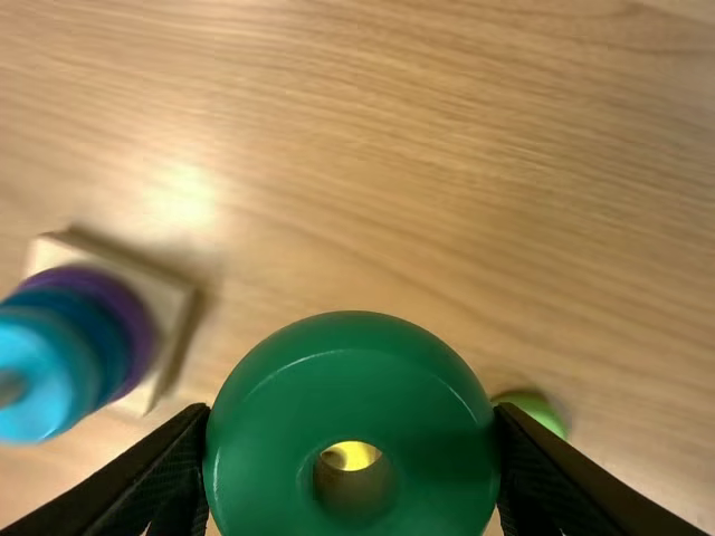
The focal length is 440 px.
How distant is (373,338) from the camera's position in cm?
7.8

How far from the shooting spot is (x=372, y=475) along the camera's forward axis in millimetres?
92

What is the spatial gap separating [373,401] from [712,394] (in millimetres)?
272

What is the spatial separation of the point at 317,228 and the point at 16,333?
5.61 inches

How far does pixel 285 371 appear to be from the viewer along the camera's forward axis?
2.99 inches

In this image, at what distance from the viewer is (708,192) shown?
0.720ft

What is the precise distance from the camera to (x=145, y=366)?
23.3 centimetres

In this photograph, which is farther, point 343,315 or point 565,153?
point 565,153

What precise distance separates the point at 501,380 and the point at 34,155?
11.51 inches

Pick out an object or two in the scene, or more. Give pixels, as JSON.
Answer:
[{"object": "purple ring", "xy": [133, 313]}, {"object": "dark green ring", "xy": [352, 375]}]

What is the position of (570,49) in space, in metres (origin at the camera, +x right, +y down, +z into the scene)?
(0.106, -0.106, 0.206)

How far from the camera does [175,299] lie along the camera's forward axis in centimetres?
23.3

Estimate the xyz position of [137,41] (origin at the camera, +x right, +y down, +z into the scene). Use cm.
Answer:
(-10.8, -11.6, 21.7)

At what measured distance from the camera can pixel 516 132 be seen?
218mm

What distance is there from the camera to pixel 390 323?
83 mm

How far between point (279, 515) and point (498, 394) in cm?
20.6

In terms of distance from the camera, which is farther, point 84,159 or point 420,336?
point 84,159

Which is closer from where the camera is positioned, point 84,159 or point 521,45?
point 521,45
